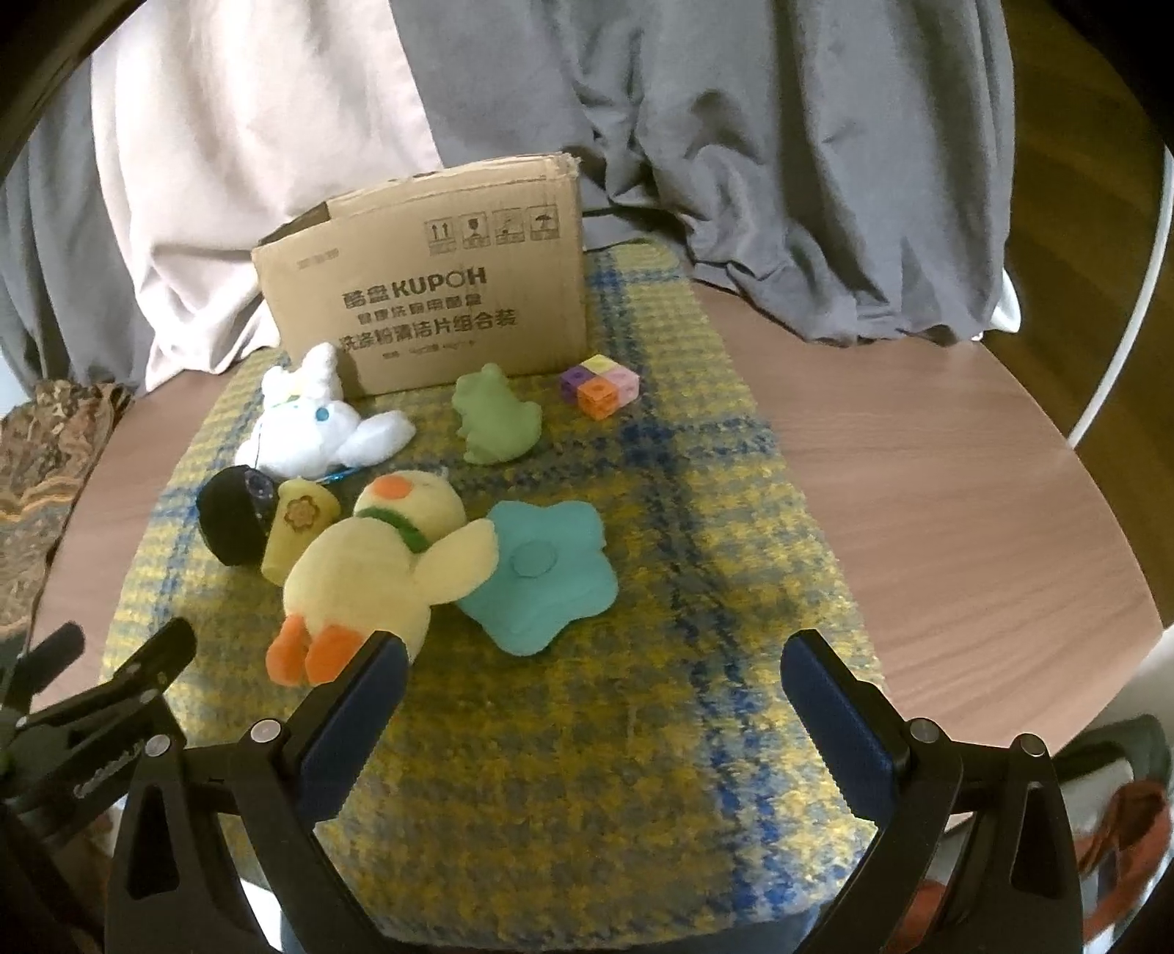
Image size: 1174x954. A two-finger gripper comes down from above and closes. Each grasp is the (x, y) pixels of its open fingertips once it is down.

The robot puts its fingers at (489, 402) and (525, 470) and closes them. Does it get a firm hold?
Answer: No

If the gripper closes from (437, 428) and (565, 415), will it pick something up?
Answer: Yes

